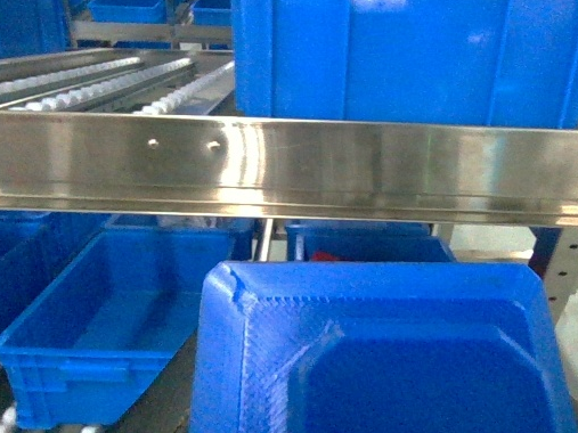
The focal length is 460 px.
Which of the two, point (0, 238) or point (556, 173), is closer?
point (556, 173)

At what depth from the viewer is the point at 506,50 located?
0.385 m

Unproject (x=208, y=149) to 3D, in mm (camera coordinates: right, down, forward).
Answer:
(-73, -61, 423)

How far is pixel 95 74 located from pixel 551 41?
903 millimetres

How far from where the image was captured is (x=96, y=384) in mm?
731

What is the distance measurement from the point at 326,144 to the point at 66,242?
39.70 inches

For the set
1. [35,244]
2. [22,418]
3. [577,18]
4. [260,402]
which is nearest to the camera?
[260,402]

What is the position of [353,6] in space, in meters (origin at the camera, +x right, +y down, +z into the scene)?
(0.054, -0.174, 0.375)

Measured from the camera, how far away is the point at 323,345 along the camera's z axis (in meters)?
0.063

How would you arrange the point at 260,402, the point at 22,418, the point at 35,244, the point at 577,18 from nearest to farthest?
1. the point at 260,402
2. the point at 577,18
3. the point at 22,418
4. the point at 35,244

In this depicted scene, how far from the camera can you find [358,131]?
0.404 m

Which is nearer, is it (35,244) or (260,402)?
(260,402)

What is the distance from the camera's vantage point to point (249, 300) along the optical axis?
6.8 cm

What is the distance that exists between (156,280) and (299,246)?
353 millimetres

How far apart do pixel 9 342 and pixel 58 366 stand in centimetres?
9.2

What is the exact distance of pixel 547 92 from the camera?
39.9cm

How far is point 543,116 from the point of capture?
40.8 centimetres

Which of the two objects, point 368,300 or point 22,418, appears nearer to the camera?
point 368,300

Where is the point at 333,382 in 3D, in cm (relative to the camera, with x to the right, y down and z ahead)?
(0.6, 2.2, 6.1)

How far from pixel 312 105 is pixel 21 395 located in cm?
66.7

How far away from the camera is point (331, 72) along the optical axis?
399 mm

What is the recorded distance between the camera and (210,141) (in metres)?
0.420

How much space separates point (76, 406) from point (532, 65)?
2.586 ft
